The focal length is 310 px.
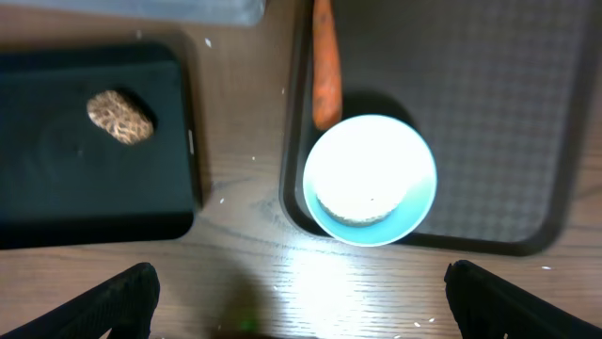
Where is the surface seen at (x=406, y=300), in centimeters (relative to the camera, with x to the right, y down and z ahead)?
(11.6, 14.7, 34.1)

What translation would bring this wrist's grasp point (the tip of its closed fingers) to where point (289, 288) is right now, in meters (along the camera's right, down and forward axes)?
(-0.015, 0.099, 0.246)

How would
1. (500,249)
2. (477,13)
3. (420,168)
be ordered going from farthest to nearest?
(500,249) → (477,13) → (420,168)

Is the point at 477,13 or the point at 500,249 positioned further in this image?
the point at 500,249

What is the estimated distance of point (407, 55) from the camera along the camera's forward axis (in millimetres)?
311

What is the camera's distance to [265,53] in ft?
1.03

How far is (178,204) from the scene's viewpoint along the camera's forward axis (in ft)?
1.08

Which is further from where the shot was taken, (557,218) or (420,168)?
(557,218)

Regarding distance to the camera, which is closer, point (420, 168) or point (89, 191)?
point (420, 168)

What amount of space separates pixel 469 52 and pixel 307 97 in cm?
17.3

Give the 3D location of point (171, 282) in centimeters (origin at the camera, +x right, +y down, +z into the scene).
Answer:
(-14.9, 12.8, 34.3)

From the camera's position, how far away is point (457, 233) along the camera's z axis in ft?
1.08

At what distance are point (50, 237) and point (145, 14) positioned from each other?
26.5 cm

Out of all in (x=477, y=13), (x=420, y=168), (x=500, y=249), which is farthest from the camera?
(x=500, y=249)

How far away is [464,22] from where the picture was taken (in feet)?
1.01

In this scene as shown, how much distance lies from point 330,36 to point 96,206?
1.007ft

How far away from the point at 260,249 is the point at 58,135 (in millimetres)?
248

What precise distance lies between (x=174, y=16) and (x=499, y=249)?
42.1 centimetres

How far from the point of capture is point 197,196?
12.33 inches

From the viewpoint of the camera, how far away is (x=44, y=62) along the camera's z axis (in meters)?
0.31

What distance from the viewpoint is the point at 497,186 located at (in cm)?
32.3

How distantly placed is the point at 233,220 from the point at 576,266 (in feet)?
1.25

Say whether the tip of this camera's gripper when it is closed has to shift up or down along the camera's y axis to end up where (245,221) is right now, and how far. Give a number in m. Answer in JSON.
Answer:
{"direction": "down", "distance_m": 0.023}

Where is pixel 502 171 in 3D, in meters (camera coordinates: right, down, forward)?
(0.212, 0.002, 0.322)

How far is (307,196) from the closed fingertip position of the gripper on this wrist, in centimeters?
18.8

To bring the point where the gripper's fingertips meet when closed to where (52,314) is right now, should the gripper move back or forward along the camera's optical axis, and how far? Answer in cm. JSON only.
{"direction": "back", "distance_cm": 3.4}

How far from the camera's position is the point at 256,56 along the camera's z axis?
0.32 metres
